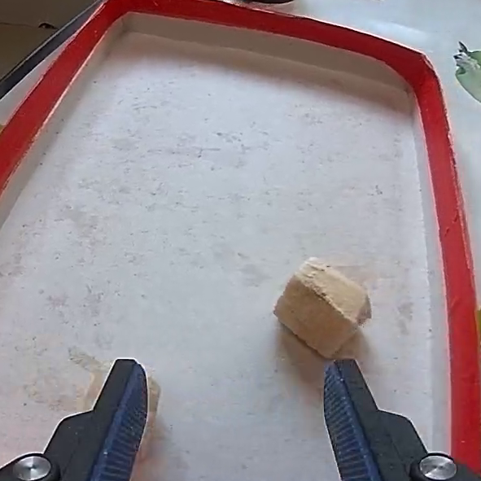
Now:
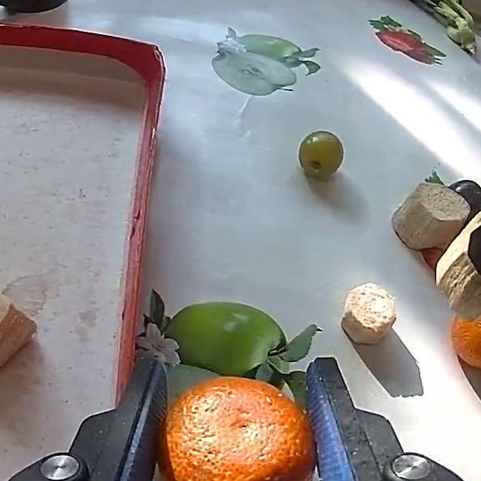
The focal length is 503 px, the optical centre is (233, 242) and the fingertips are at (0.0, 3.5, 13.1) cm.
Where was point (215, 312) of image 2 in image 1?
out of view
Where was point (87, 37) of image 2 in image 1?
[354, 35]
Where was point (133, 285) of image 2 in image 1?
[466, 283]
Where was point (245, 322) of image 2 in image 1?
out of view
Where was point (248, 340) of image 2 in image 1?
out of view
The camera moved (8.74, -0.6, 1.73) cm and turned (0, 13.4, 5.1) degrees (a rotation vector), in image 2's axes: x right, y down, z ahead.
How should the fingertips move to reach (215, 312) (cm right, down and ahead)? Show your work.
Match in image 1: out of view, so can't triangulate
Depth by eye ≈ 21.7 cm
Right of the camera = (x − centre x) × depth ÷ focal length = (215 − 233) × 21.7 ÷ 503 = -0.8 cm
Down from the camera = (y − centre y) × depth ÷ focal length = (312 − 242) × 21.7 ÷ 503 = 3.0 cm
Offset = (right, down, depth) − fingertips = (-0.8, 3.0, 21.7) − (0.0, 3.5, 13.1) = (-0.8, -0.5, 8.6) cm
Between the fingers? no
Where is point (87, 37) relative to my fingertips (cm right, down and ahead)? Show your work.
Match in image 1: (354, 35)
Lens distortion: too large to triangulate
Depth by eye ≈ 28.2 cm
Right of the camera ≈ -9.0 cm
Down from the camera ≈ -12.7 cm
Offset = (right, down, depth) − fingertips = (-9.0, -12.7, 28.2) − (0.0, 3.5, 13.1) = (-9.0, -16.2, 15.1) cm
Between the fingers? no
